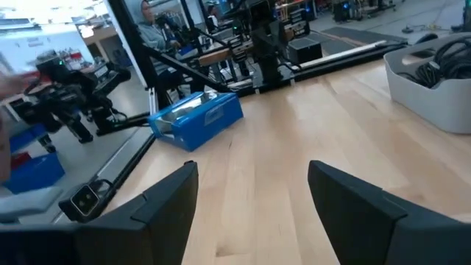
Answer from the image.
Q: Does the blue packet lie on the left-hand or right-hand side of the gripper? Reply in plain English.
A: Aligning the TCP with the blue packet requires a shift to the left.
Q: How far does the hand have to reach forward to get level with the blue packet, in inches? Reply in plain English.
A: The blue packet lies ahead of the gripper tips, along the gripper axis, by 15.6 inches.
